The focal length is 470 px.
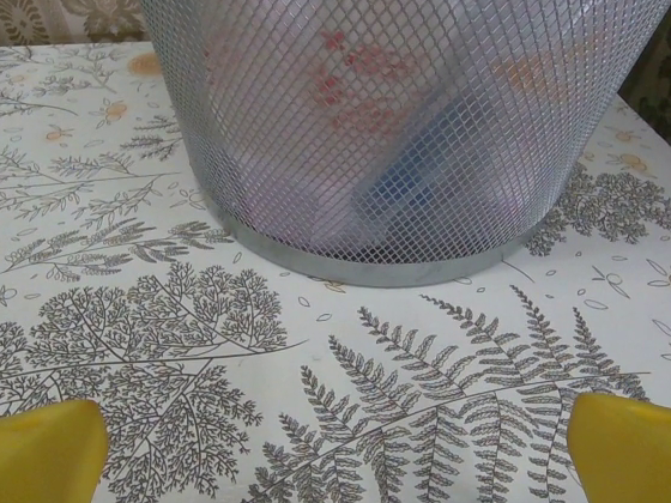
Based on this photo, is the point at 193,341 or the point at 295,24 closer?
the point at 295,24

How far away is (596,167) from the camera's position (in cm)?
28.2

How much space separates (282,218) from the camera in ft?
0.650

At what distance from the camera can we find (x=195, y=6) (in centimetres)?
14.3

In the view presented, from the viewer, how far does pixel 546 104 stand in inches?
5.91

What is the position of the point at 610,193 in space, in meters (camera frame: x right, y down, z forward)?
(0.157, -0.033, 0.266)

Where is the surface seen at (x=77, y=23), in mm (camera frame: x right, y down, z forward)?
(-219, -193, 387)

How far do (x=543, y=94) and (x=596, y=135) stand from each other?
191mm

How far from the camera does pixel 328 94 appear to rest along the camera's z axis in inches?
5.68

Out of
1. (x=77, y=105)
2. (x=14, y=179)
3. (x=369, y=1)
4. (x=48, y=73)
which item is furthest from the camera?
(x=48, y=73)

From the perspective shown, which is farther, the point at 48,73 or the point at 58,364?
the point at 48,73

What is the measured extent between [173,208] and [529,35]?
0.189 metres

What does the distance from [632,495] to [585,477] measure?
1.4 cm

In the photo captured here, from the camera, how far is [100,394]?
0.179m

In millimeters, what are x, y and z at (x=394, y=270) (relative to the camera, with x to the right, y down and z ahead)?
(26, 8, 208)

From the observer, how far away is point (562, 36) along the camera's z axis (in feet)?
0.427

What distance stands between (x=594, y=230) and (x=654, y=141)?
108 millimetres

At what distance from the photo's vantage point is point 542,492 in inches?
6.29

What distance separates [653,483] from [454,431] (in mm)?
106

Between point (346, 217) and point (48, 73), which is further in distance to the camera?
point (48, 73)

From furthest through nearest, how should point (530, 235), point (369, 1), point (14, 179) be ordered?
point (14, 179)
point (530, 235)
point (369, 1)

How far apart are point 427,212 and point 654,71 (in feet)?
1.104

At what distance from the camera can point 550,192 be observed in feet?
0.669
